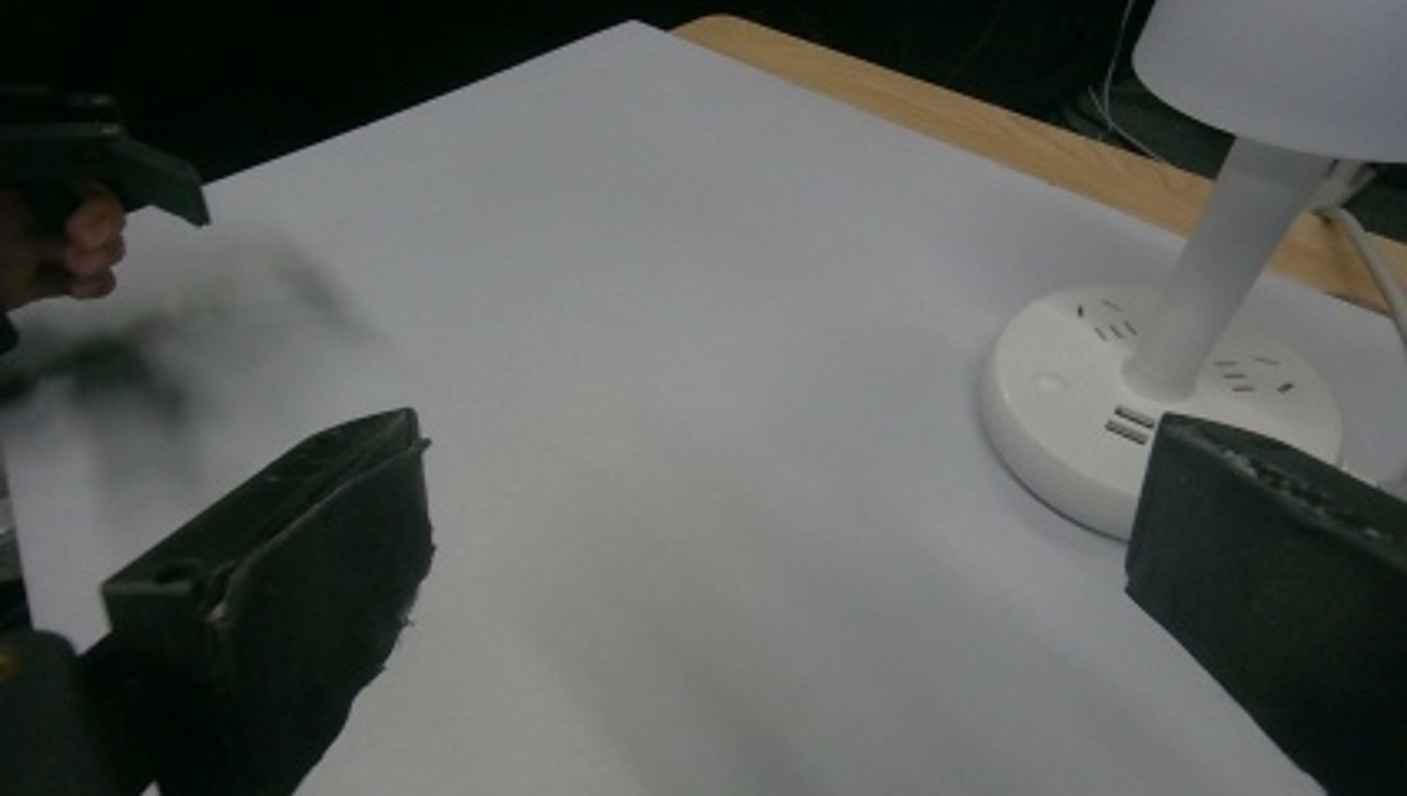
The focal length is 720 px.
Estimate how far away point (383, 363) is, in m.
0.349
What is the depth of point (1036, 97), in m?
1.632
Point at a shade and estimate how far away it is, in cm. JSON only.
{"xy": [1282, 71], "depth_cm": 15.7}
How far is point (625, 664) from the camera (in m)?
0.239
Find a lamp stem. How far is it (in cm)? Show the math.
Pixel: (1269, 180)
Edge pixels: (1184, 245), (1250, 284)
Size in the image = √((1250 - 1184)² + (284 - 245)²) = 77 px
Physical size ≈ 2.2 cm
Distance from the camera = focal length · physical size / size in the image = 720 · 2.2 / 77 = 20.6 cm
